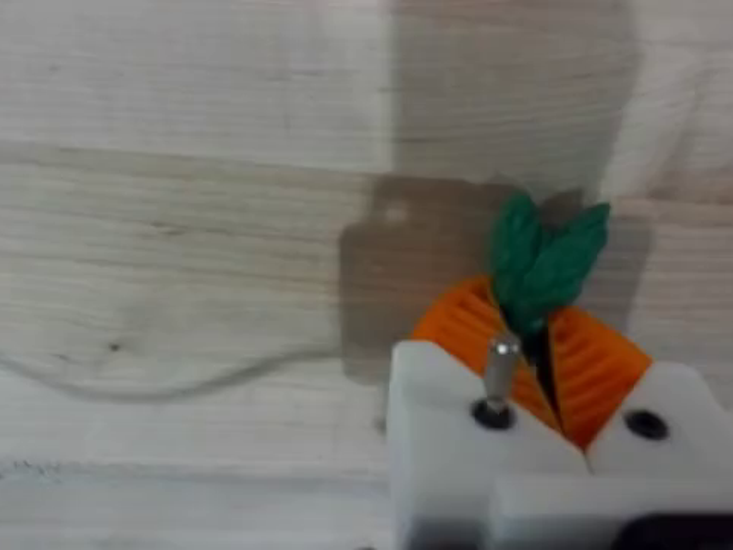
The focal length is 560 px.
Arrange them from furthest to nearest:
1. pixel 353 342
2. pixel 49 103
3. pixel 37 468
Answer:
pixel 37 468, pixel 353 342, pixel 49 103

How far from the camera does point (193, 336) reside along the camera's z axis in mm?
203

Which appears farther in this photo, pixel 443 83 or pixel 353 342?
pixel 353 342

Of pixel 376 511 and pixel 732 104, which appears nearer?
pixel 732 104

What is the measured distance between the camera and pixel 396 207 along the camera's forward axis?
0.179m

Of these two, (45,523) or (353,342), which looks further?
(45,523)

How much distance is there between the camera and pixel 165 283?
19.1cm

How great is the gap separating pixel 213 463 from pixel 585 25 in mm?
213

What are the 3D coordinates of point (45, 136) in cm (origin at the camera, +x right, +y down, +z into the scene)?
(-9.4, -4.0, 16.4)

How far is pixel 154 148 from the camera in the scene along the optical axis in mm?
167

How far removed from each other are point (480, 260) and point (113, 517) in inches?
7.96

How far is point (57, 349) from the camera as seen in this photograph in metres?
0.203

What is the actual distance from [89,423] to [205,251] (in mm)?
96

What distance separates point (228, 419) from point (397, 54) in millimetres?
152

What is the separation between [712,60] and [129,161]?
0.568ft

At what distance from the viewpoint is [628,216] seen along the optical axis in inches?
7.23

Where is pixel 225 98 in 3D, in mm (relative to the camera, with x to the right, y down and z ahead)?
(-40, -50, 160)

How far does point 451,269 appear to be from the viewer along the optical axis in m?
0.192

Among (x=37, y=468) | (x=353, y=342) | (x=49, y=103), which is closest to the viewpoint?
(x=49, y=103)

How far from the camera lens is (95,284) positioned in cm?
19.0

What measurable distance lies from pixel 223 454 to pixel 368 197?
131mm

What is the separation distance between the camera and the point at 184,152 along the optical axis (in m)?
0.168

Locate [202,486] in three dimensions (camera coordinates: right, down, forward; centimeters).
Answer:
(-7.2, 9.3, 24.5)
